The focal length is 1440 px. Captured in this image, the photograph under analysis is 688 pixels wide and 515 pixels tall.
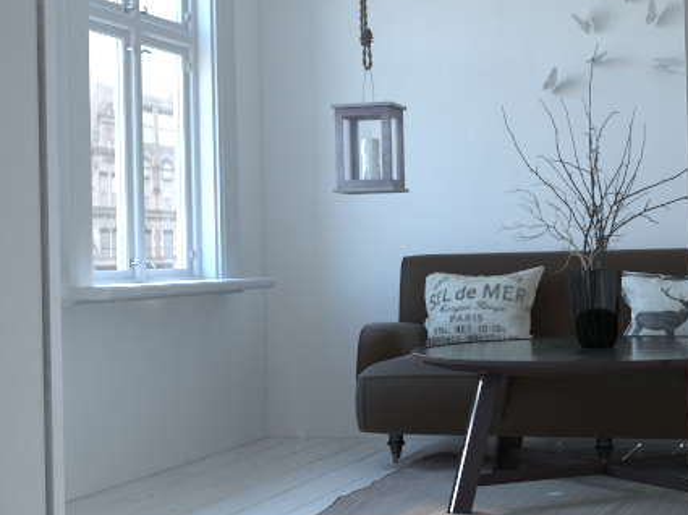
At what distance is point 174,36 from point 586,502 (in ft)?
8.59

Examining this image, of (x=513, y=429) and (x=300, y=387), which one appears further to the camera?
(x=300, y=387)

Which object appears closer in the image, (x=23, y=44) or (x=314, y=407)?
(x=23, y=44)

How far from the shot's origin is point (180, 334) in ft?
19.5

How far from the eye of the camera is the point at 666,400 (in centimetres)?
516

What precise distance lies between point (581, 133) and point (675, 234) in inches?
23.5

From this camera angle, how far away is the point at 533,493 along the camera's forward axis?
496cm

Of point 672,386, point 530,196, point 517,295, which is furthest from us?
point 530,196

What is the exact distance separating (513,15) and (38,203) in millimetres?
3864

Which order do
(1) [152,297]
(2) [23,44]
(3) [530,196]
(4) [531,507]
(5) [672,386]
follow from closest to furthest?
(2) [23,44] → (4) [531,507] → (5) [672,386] → (1) [152,297] → (3) [530,196]

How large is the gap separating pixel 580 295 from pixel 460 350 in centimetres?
46

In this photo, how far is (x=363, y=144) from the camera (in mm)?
5156

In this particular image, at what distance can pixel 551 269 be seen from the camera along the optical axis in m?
6.05

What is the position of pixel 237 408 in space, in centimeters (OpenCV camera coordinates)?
(-48, 68, 645)

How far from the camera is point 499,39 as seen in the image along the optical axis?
6.37m

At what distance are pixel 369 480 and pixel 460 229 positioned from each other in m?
1.50

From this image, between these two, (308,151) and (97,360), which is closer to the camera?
(97,360)

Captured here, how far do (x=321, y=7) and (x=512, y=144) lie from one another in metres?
1.13

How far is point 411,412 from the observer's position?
550 centimetres

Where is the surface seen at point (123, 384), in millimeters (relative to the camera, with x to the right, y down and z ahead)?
(-835, 481, 5482)

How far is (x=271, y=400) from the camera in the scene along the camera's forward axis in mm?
6767

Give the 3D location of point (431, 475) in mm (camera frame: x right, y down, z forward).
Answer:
(327, 812, 5374)

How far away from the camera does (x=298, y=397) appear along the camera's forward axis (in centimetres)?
672
